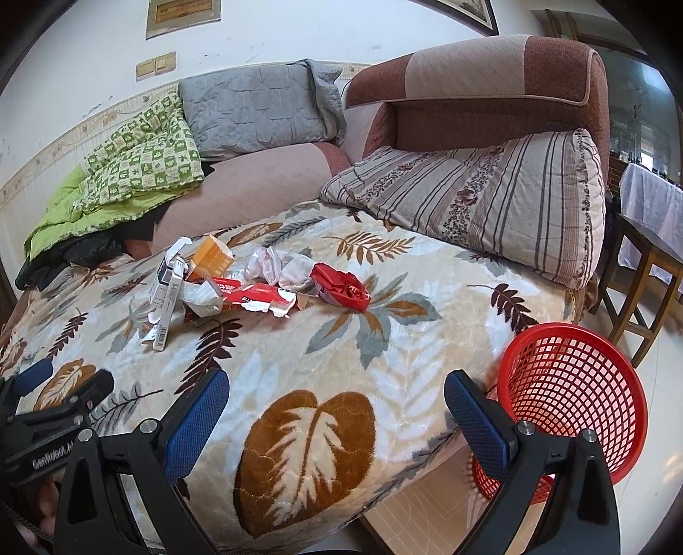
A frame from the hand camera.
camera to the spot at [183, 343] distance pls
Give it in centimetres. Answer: 29.5
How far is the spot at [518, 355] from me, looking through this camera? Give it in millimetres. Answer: 224
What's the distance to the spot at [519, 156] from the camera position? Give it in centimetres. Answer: 38.5
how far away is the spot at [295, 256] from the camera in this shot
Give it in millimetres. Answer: 362
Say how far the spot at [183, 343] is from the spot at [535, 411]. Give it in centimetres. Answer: 47.9
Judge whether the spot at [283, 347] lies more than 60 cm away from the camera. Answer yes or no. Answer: No.
